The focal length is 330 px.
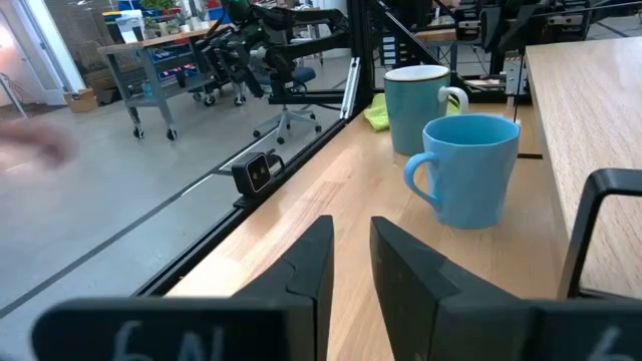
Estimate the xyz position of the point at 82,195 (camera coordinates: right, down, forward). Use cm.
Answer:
(-194.8, 13.2, 264.6)

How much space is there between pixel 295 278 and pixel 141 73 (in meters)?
4.26

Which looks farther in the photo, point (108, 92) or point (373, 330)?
point (108, 92)

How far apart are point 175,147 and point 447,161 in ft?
11.35

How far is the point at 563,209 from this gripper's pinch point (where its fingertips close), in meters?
0.09

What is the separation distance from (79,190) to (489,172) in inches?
130.43

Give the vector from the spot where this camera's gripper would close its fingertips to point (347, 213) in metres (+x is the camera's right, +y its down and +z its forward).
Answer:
(0.021, 0.022, 0.281)

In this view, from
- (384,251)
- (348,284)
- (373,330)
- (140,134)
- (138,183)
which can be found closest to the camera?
(384,251)

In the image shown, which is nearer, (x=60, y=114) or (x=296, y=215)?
(x=296, y=215)

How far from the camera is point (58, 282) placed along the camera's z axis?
1.72 meters

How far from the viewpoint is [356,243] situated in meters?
0.34

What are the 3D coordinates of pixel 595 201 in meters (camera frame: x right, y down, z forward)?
(0.069, 0.006, 0.081)

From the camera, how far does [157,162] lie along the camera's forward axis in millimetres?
3040

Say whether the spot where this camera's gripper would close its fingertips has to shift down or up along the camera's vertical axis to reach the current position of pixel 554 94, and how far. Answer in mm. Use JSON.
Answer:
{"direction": "up", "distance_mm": 78}

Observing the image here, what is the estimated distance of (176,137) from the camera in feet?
11.97

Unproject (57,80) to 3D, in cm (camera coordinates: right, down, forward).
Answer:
(-389.1, -145.1, 477.8)

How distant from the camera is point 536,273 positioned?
0.889 feet

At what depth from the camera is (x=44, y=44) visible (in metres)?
4.49

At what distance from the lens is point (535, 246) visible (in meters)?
0.30

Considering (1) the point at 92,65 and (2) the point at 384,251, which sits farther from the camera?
(1) the point at 92,65

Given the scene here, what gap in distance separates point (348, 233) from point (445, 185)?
112 mm

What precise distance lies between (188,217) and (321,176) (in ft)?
6.13

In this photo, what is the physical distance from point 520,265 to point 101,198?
296.7cm

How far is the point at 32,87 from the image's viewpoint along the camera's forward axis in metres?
4.80

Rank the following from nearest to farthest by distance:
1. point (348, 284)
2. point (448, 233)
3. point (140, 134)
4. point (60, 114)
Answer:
1. point (348, 284)
2. point (448, 233)
3. point (140, 134)
4. point (60, 114)

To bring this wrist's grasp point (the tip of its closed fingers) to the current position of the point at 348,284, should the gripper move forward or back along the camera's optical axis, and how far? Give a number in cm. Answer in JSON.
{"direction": "forward", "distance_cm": 18.1}

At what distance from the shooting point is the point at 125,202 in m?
2.42
